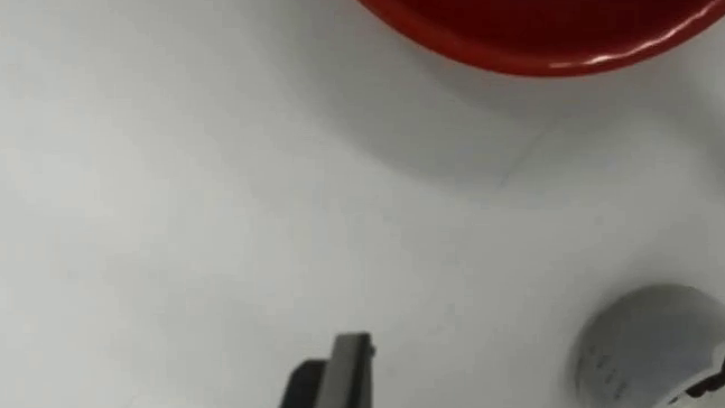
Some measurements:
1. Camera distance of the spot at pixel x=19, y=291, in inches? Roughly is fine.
The depth is 12 in.
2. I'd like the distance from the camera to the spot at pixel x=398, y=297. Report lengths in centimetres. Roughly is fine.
That's 32 cm.
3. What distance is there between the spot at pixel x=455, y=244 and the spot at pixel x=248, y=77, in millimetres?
Approximately 96 mm.
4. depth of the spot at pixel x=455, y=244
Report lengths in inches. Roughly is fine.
12 in from the camera.
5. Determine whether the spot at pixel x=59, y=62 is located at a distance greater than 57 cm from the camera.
no
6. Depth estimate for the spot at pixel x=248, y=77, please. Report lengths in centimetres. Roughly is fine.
Close to 30 cm.
